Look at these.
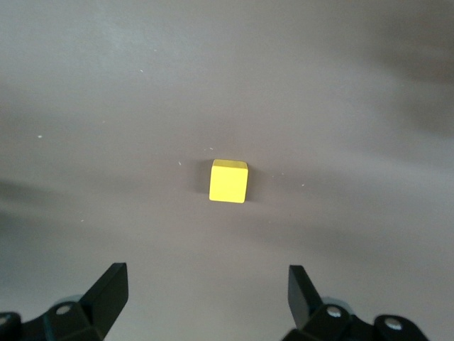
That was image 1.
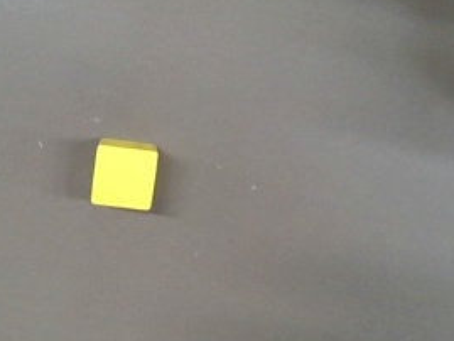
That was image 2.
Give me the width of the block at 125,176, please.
approximately 54 millimetres
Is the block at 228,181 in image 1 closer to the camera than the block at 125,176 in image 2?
yes
